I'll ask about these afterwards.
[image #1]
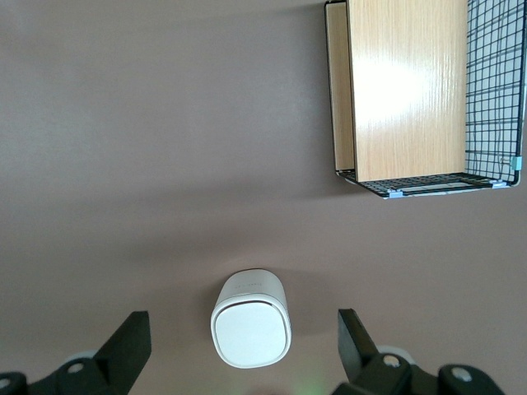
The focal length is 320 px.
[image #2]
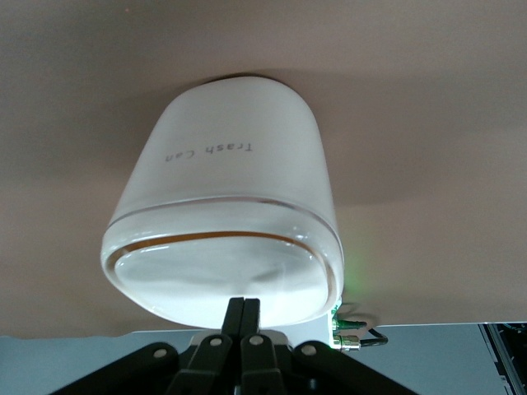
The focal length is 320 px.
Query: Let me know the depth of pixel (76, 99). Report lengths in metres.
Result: 0.244
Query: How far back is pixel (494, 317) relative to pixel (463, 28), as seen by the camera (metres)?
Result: 0.385
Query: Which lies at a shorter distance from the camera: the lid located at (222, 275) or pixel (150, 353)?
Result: pixel (150, 353)
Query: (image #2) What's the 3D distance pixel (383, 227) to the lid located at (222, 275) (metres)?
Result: 0.257
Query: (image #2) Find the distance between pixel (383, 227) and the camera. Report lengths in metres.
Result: 0.369
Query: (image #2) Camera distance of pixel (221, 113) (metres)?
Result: 0.197
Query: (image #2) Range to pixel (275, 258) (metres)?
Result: 0.151
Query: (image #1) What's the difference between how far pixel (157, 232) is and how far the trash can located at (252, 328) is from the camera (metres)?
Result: 0.113
